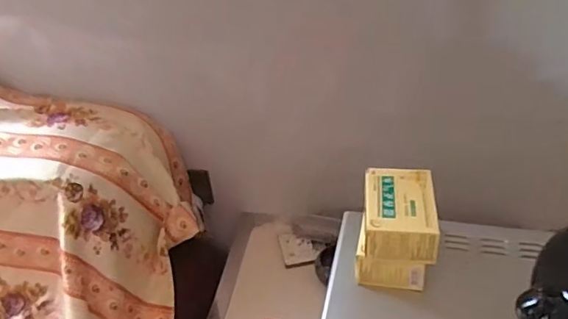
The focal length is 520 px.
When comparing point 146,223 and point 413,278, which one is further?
point 146,223

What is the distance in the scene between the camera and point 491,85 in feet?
3.050

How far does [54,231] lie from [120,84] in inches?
24.71

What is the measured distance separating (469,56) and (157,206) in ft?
1.971

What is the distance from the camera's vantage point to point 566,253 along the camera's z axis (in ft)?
1.379

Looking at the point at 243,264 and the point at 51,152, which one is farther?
the point at 243,264

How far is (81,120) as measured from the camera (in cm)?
90.0

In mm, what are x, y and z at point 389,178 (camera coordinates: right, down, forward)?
(114, 20, 564)

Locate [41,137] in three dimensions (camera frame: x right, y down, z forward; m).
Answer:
(-0.397, -0.037, 0.859)

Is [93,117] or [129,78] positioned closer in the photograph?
[93,117]

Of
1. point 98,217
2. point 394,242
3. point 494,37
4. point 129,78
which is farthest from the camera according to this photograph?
point 129,78

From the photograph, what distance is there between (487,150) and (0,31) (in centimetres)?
97.1

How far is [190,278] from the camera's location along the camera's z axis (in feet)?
3.158

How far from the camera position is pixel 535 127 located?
91.0 cm

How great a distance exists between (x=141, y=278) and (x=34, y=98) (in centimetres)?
39.8

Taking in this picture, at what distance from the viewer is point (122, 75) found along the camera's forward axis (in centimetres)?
133.8

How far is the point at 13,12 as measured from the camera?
41.97 inches

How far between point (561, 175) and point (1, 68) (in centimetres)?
108.3

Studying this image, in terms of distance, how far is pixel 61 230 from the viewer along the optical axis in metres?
0.769

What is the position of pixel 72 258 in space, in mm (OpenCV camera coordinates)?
(-310, 145, 769)

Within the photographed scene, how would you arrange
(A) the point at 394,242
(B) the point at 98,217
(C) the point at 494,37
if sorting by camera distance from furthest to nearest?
(C) the point at 494,37 > (B) the point at 98,217 > (A) the point at 394,242

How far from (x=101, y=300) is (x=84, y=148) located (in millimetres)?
239

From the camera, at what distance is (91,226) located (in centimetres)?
78.3
